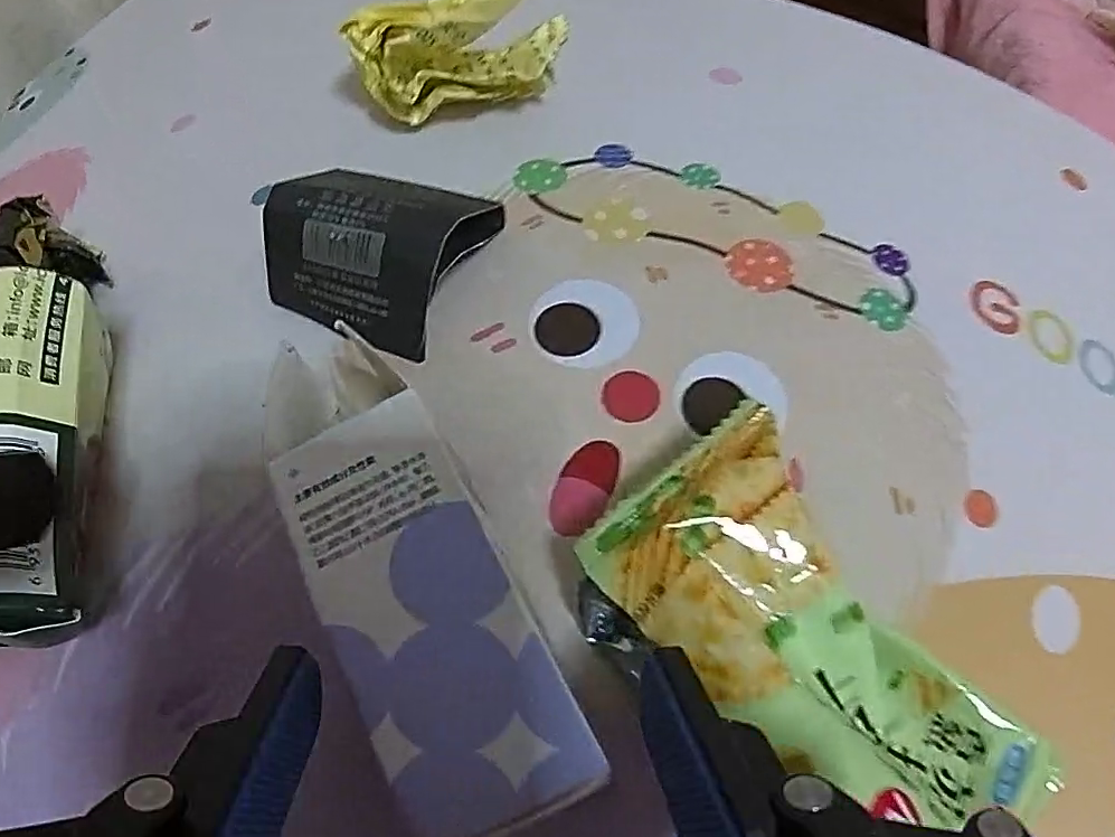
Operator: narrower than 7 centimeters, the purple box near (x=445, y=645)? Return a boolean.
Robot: true
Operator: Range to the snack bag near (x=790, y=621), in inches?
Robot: It's 4.8 inches away.
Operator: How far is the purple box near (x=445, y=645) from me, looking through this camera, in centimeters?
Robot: Roughly 11.6 centimeters from the viewpoint.
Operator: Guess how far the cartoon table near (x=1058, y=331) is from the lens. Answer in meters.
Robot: It's about 0.160 meters away.
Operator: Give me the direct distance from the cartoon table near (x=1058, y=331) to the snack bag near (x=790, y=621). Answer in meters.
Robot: About 0.148 meters.
